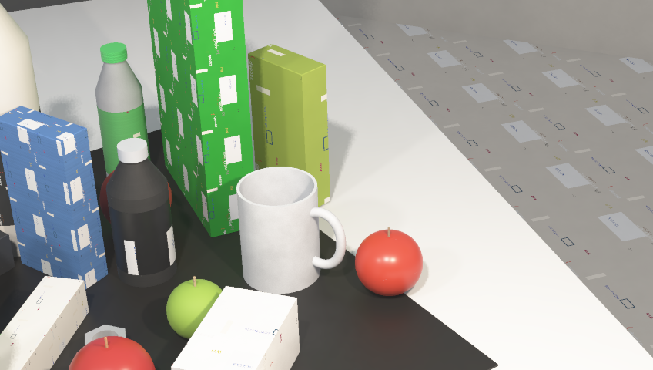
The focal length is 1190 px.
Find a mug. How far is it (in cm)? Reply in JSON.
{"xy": [283, 230], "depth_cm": 118.6}
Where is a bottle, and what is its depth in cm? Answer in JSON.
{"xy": [118, 103], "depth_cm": 136.4}
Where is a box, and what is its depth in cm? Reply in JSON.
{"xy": [290, 113], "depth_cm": 131.2}
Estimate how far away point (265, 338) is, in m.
1.05
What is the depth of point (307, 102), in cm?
129.5
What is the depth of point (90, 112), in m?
1.61
